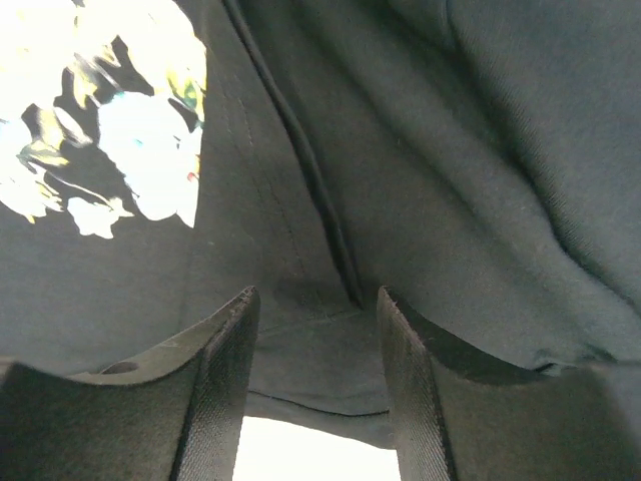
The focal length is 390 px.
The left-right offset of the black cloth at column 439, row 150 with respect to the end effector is 0.04 meters to the right.
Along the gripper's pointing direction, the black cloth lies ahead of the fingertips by 0.02 meters.
